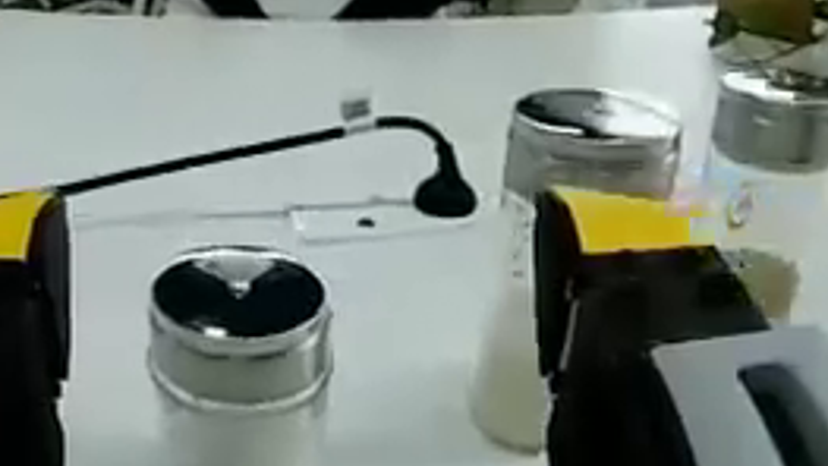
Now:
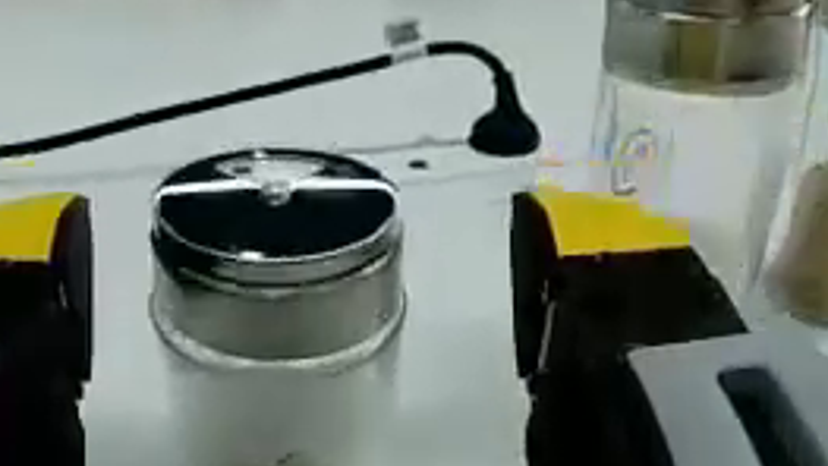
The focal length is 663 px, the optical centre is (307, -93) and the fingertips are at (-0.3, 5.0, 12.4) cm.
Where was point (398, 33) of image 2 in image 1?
[351, 108]
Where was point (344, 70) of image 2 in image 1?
[301, 139]
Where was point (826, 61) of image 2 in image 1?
[716, 170]
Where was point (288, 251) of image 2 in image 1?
[245, 334]
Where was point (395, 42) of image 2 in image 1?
[347, 116]
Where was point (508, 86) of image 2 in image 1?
[449, 156]
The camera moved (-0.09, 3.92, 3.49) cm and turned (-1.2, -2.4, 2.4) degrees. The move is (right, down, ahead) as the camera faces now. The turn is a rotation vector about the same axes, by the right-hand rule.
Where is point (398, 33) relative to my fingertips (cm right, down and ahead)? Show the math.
In image 1: (351, 108)
Lens distortion: too large to triangulate
Depth by eye ≈ 31.1 cm
Right of the camera = (x − centre x) × depth / focal length = (398 − 307) × 31.1 / 663 = 4.3 cm
Down from the camera = (y − centre y) × depth / focal length = (33 − (-93)) × 31.1 / 663 = 5.9 cm
Offset = (right, down, depth) − fingertips = (4.3, 5.9, 31.1) − (-0.3, 5.0, 12.4) = (4.6, 0.9, 18.7) cm
Would closing now pinch that exact spot? no
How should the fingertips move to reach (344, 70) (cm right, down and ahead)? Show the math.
In image 1: (301, 139)
Lens distortion: too large to triangulate
Depth by eye ≈ 30.9 cm
Right of the camera ≈ 1.8 cm
Down from the camera ≈ 7.8 cm
Offset = (right, down, depth) − fingertips = (1.8, 7.8, 30.9) − (-0.3, 5.0, 12.4) = (2.1, 2.8, 18.5) cm
Would closing now pinch that exact spot? no
